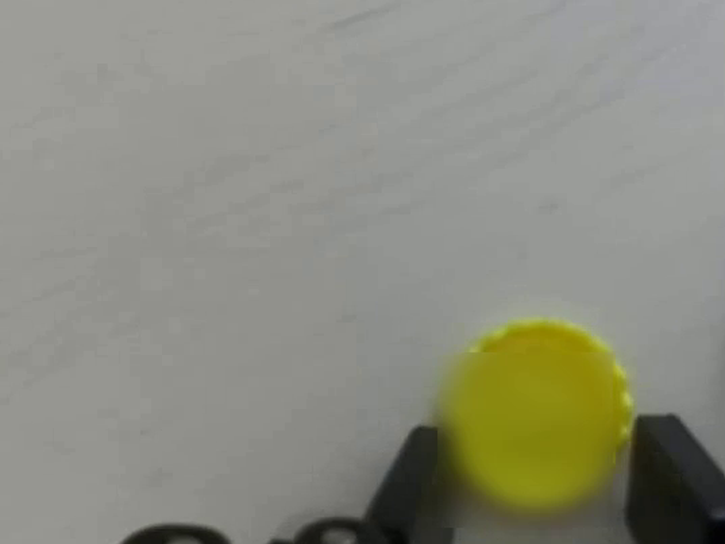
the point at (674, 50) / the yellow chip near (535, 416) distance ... 67 millimetres
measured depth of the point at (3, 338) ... 160 millimetres
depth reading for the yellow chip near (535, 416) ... 162 millimetres
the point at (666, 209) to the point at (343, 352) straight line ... 60 millimetres
